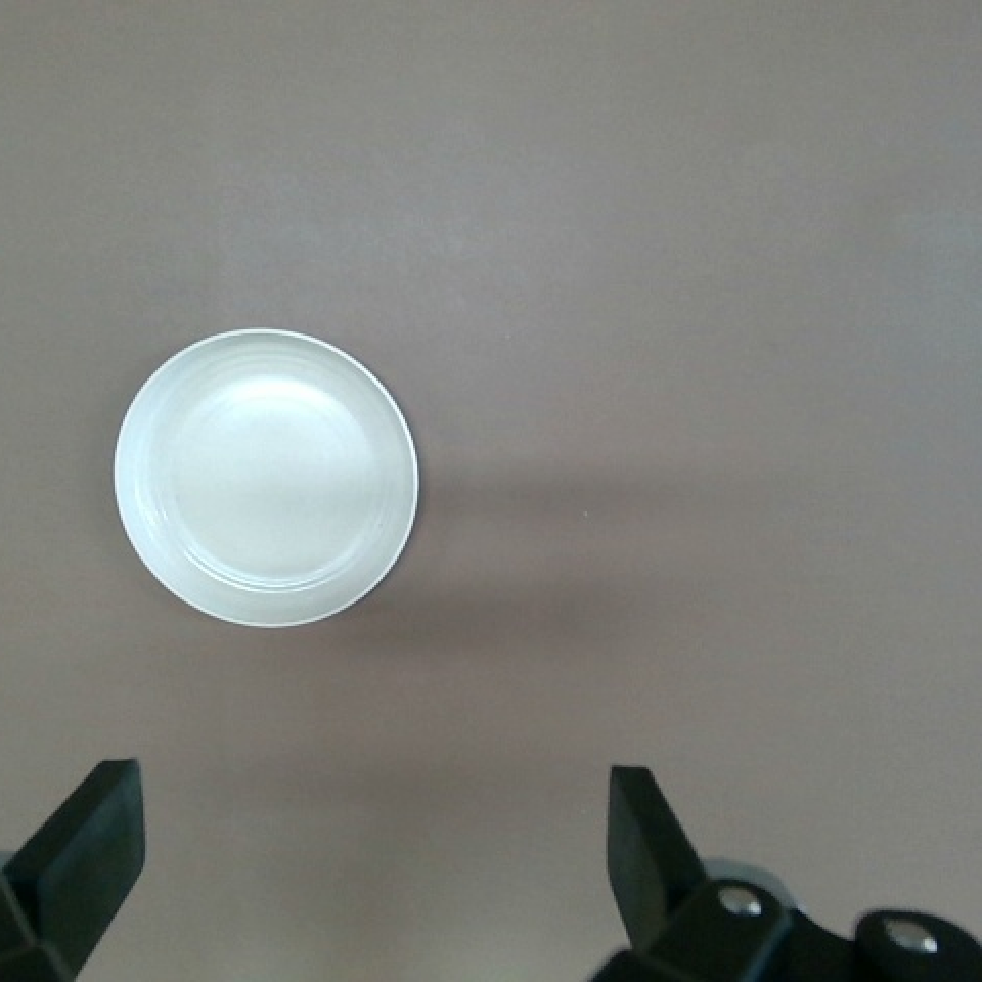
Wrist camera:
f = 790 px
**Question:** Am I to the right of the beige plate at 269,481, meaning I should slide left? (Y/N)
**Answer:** Y

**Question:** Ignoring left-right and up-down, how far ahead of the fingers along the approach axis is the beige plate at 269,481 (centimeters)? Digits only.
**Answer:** 38.2

